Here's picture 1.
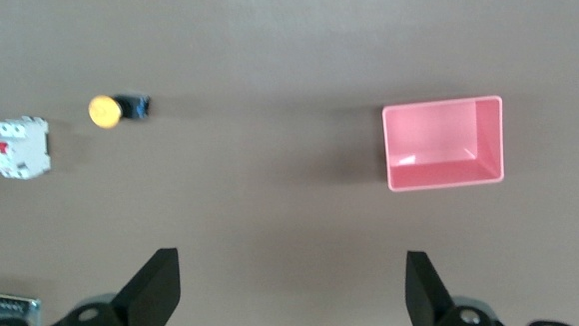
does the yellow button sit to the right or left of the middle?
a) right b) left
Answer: b)
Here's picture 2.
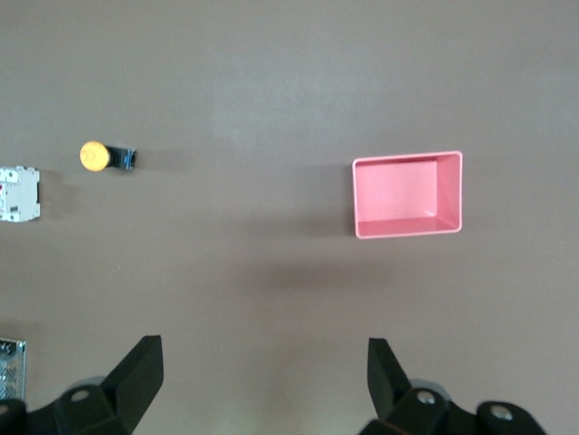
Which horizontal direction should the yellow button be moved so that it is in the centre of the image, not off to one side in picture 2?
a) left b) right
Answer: b)
